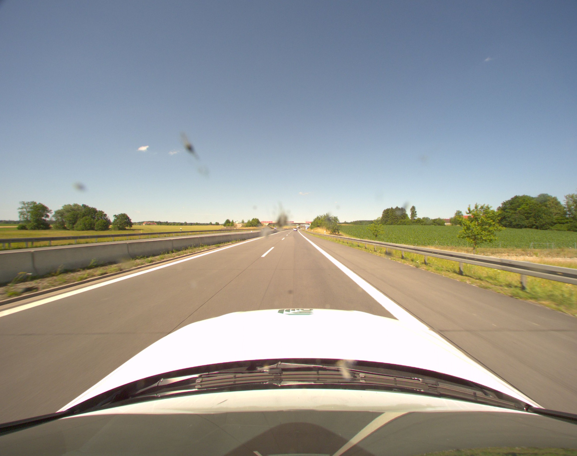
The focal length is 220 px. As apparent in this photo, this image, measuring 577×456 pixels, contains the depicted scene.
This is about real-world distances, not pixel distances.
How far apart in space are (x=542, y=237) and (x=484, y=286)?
103016mm

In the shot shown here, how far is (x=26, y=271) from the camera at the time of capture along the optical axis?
20.2 feet

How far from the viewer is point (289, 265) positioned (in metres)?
8.75

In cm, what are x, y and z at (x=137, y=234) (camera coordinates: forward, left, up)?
(2683, 1934, -100)

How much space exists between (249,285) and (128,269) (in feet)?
18.7

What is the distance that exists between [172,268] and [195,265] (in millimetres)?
807

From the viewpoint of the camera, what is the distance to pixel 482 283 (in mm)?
5683

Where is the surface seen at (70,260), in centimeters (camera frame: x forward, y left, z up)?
(742, 763, -115)

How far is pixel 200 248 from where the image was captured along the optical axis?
50.2 ft

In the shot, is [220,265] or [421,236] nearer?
[220,265]

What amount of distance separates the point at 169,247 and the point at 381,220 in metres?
33.0

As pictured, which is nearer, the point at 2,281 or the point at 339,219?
the point at 2,281

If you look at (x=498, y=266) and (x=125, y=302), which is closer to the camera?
(x=125, y=302)

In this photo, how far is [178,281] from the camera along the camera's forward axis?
252 inches

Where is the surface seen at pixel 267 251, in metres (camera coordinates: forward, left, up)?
(14.11, 1.64, -1.61)

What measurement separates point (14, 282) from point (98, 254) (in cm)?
284

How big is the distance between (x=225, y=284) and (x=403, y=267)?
659 centimetres

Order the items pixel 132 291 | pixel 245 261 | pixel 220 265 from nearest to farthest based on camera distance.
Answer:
pixel 132 291
pixel 220 265
pixel 245 261

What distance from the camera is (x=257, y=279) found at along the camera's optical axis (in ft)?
20.8

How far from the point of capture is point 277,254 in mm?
12586

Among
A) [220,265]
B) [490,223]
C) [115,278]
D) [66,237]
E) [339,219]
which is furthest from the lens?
[339,219]

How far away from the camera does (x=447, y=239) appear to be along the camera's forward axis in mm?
67053

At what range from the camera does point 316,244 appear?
2060 centimetres
